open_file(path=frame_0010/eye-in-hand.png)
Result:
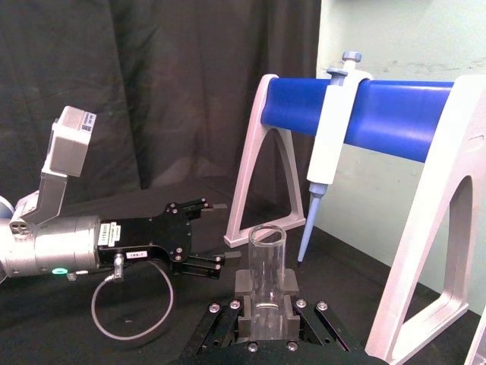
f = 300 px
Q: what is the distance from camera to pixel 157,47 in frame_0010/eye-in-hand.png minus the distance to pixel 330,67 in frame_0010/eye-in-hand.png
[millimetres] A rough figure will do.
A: -137
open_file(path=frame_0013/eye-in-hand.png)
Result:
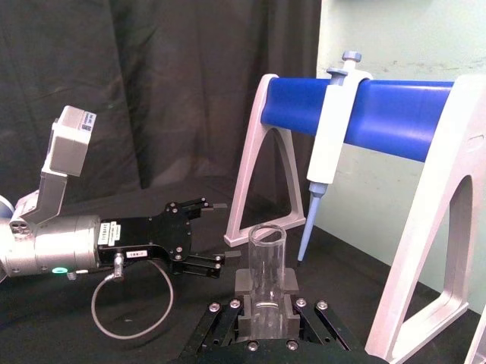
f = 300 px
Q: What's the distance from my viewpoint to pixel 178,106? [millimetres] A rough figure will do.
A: 744
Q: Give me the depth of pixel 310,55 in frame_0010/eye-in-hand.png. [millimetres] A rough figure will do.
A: 778
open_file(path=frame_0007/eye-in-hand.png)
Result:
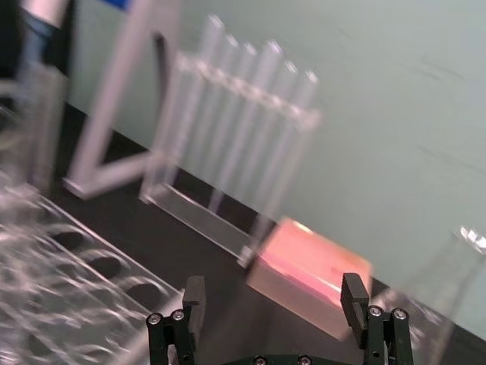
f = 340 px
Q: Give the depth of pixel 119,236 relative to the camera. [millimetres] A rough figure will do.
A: 372
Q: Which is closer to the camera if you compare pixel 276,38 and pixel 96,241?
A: pixel 96,241
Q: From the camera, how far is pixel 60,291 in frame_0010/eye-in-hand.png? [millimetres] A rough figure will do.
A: 411
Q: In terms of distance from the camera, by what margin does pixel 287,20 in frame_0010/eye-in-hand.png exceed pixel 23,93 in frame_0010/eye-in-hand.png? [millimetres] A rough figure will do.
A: 172
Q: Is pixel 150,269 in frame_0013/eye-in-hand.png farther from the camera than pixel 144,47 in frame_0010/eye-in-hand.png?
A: No
